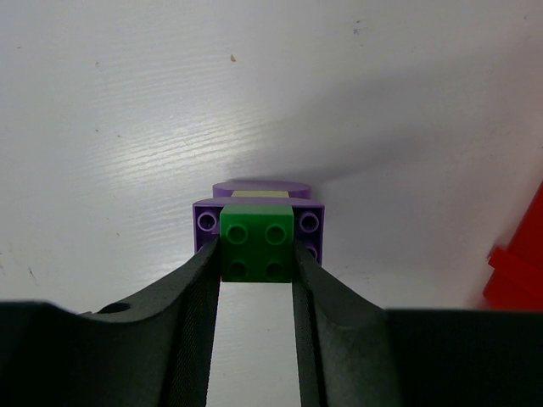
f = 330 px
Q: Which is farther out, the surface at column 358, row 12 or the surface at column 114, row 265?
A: the surface at column 114, row 265
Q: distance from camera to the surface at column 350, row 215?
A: 23.7cm
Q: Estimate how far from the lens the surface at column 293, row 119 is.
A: 22.5cm
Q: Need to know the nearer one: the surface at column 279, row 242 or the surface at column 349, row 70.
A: the surface at column 279, row 242
